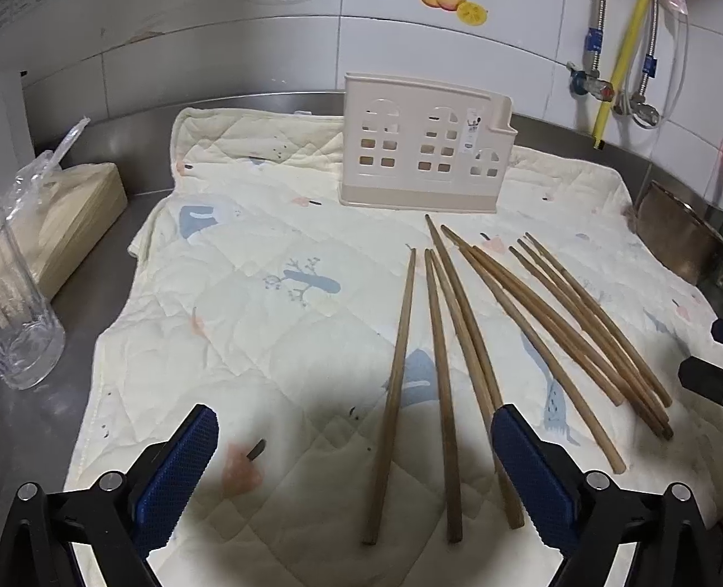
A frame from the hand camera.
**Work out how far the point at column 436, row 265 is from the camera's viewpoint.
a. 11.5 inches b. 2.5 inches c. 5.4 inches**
a. 11.5 inches

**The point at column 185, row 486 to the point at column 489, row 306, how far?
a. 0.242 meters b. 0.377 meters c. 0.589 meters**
a. 0.242 meters

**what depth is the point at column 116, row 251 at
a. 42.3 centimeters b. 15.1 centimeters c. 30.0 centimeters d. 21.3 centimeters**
c. 30.0 centimeters

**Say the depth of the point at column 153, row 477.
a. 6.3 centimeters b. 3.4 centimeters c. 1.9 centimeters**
a. 6.3 centimeters

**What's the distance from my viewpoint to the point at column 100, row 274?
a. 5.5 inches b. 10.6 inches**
b. 10.6 inches

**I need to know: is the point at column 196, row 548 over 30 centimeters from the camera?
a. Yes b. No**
b. No

